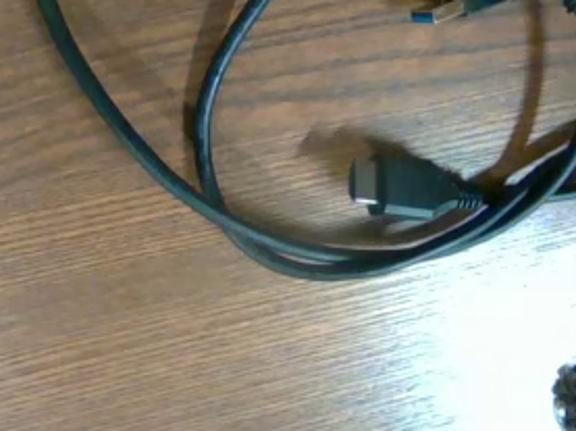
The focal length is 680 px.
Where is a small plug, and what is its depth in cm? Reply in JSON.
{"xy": [404, 186], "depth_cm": 22.2}
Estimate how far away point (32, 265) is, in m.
0.218
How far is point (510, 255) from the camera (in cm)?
25.2
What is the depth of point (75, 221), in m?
0.218
